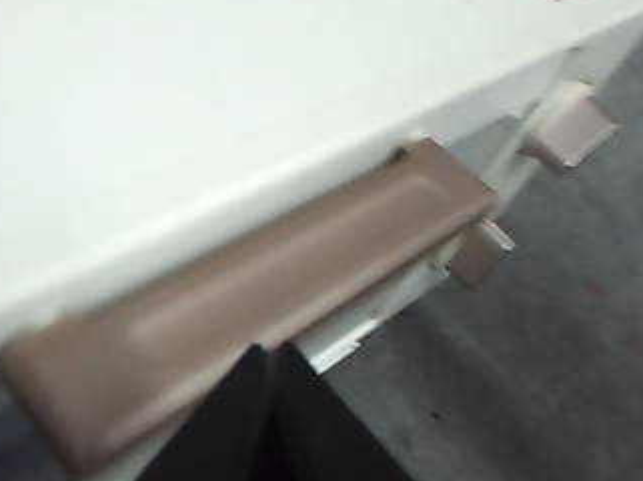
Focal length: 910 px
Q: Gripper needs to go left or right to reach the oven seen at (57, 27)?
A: left
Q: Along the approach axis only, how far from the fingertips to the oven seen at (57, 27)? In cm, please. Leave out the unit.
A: 10.3
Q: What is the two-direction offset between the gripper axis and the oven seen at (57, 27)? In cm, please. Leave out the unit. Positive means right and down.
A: [-5.1, -2.4]
